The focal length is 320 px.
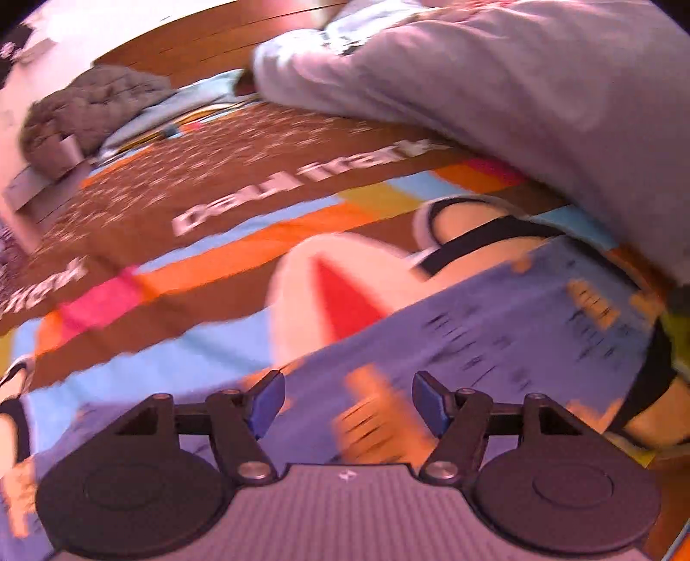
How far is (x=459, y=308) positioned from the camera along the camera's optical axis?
228 millimetres

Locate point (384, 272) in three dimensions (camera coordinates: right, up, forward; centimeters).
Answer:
(3.0, 2.2, 26.9)

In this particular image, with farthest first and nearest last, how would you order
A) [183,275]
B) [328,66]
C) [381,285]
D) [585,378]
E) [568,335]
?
[328,66], [183,275], [381,285], [568,335], [585,378]

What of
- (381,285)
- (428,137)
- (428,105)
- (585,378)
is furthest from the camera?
(428,137)

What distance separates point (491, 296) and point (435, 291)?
45 mm

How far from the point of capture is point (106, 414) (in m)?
0.181

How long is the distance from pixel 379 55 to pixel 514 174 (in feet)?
1.064

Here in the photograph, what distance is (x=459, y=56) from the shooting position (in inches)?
11.49

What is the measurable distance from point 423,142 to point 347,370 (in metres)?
0.412

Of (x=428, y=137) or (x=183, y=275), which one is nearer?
(x=183, y=275)

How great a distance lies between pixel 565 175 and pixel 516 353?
0.209 m

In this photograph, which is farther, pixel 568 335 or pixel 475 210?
pixel 475 210

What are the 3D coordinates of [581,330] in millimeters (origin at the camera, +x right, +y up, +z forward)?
(176, -24, 195)

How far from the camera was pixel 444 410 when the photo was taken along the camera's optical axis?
9.9 centimetres

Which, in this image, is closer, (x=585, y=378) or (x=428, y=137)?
(x=585, y=378)

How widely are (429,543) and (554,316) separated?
0.225 metres

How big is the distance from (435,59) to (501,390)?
0.414 m

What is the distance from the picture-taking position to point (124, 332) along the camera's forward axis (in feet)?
0.845

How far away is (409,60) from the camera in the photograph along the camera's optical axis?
1.252ft

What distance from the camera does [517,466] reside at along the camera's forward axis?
5.3 centimetres

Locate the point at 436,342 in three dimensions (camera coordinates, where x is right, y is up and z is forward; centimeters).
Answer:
(6.0, -2.9, 21.0)

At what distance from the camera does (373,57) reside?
0.461 metres

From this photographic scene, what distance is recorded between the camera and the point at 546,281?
0.768 ft
